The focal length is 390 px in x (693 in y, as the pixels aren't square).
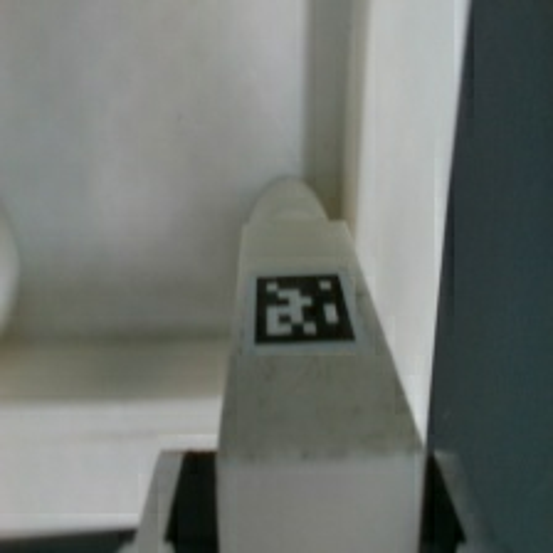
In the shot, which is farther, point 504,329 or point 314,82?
point 504,329

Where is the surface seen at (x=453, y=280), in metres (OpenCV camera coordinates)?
(0.068, 0.002, 0.155)

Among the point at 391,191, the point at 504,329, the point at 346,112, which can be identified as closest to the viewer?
the point at 391,191

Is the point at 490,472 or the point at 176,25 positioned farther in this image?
the point at 490,472

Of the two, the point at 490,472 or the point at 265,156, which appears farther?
the point at 490,472

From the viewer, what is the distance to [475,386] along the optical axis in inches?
6.48

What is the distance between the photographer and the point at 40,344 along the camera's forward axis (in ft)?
0.481

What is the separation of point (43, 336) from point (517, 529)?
208mm

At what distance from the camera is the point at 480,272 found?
155mm

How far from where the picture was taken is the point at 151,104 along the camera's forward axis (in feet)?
0.444

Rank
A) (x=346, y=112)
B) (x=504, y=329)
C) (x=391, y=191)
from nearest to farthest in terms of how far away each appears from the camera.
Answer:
(x=391, y=191), (x=346, y=112), (x=504, y=329)

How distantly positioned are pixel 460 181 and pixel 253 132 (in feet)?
0.257

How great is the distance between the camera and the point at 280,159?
0.141m

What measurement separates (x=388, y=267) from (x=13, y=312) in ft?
0.449

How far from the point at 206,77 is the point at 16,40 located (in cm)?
6.3

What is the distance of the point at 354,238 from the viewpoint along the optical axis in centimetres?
12.2

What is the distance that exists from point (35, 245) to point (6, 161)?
1.9 centimetres

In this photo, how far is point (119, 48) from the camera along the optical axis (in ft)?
0.431

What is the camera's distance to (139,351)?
14.5cm

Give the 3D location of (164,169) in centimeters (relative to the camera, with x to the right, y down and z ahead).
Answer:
(-4.2, -2.1, 14.0)

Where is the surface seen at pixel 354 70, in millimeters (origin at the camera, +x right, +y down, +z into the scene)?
(25, -38, 131)

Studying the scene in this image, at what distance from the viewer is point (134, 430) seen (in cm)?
13.0

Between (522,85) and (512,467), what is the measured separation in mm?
94
